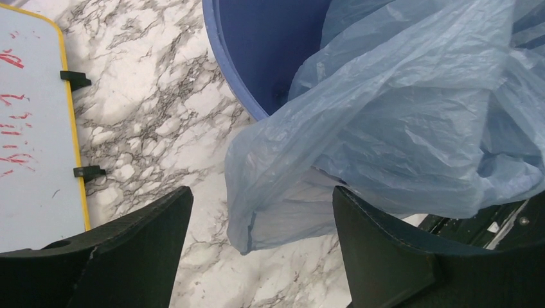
Along the camera's viewing axis, the board near <44, 216> is 34 centimetres out.
Taken left-right from the claw, the board near <44, 216> is located 28 centimetres to the left.
Taken left-right from the claw, the plastic bag near <411, 115> is located 6 centimetres to the right.
Along where the gripper points, the separation between its tips and the trash bin near <263, 32> is 17 centimetres.
The estimated depth of the plastic bag near <411, 115> from the camera is 11 centimetres.
